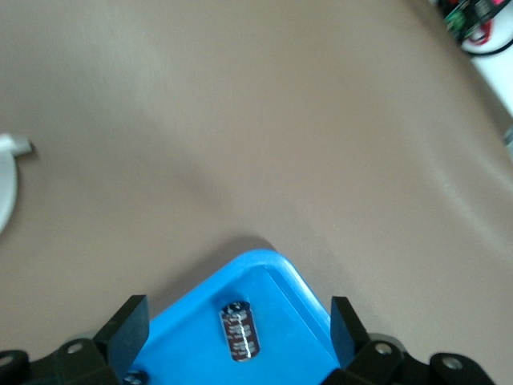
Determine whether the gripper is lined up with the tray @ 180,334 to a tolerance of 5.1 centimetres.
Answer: No.
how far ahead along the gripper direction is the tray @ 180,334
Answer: Around 4.9 inches.
